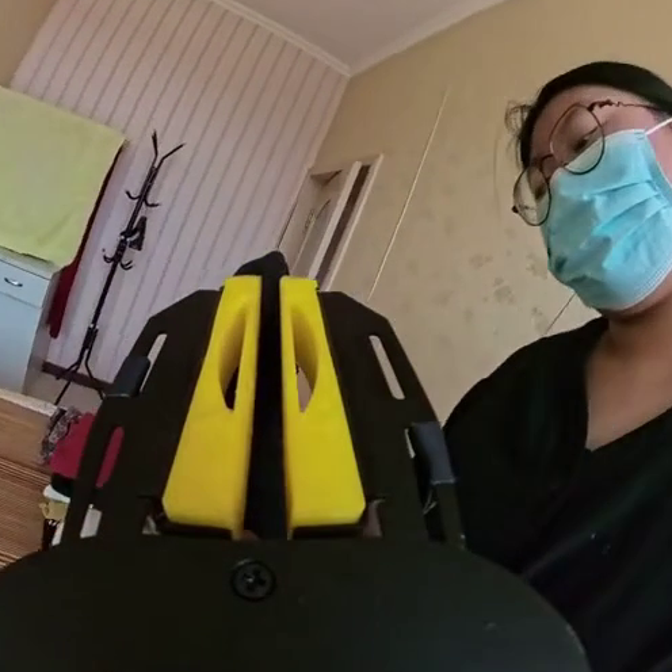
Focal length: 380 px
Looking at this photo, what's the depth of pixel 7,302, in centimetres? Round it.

176

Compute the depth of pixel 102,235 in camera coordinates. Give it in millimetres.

2388

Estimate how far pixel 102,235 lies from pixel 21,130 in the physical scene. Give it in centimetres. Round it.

98

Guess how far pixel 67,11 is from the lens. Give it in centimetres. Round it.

178

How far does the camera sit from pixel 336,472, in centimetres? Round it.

7

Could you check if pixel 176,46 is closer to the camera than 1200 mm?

no

